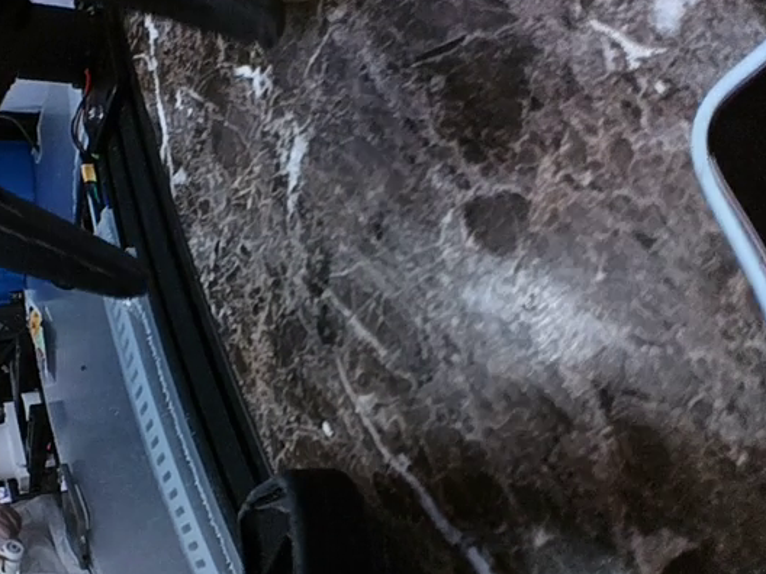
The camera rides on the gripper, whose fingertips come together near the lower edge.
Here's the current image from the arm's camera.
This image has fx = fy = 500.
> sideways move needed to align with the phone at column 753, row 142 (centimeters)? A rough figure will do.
right 7
